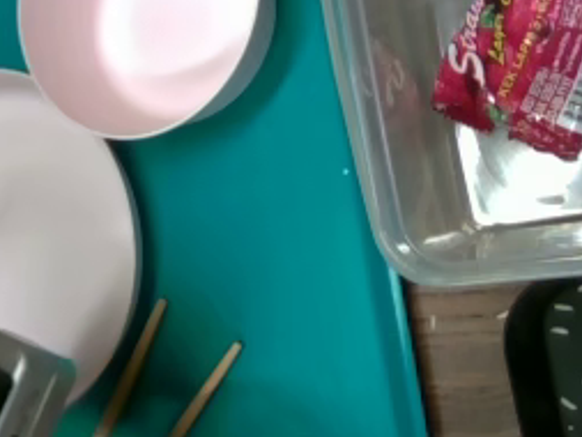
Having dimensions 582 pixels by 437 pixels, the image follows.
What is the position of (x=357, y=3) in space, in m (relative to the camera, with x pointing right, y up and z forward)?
(0.019, 0.063, 0.224)

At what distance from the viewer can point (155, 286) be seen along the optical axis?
36.3 cm

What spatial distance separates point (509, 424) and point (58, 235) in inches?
9.26

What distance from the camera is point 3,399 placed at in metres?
0.232

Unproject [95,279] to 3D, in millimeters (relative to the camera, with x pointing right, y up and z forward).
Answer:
(-100, -31, 372)

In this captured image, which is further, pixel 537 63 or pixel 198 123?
pixel 198 123

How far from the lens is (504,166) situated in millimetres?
302

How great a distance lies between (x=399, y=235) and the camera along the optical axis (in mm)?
219

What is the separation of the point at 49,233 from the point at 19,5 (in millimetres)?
116

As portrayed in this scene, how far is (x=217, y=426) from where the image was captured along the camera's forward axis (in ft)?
1.151

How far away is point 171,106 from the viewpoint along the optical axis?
1.140 feet

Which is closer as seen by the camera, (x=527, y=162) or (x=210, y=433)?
(x=527, y=162)

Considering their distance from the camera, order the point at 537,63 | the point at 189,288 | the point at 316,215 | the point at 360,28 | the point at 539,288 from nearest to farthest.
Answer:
the point at 360,28
the point at 537,63
the point at 539,288
the point at 316,215
the point at 189,288

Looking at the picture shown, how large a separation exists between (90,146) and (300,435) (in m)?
0.173

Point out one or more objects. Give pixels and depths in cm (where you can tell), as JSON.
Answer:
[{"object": "red crinkled wrapper", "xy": [541, 37], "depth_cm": 27.5}, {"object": "clear plastic tub", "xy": [426, 235]}]

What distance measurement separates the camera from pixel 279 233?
0.339 meters

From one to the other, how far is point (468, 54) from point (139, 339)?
203mm

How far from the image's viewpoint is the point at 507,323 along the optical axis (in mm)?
301
